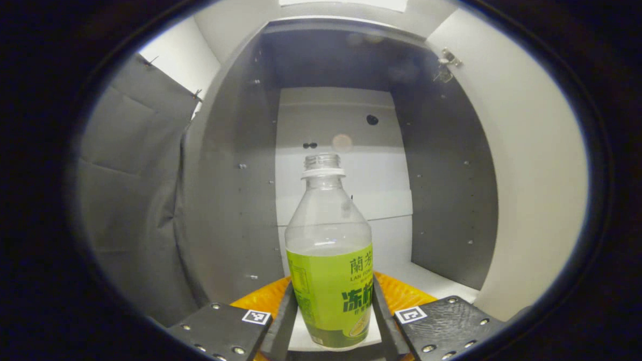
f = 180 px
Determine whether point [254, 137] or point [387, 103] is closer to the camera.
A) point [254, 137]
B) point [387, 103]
A
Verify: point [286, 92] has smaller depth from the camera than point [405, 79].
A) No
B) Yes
A
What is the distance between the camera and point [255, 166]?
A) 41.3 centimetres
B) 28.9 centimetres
B
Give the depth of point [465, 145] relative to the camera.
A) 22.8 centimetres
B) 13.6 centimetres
A
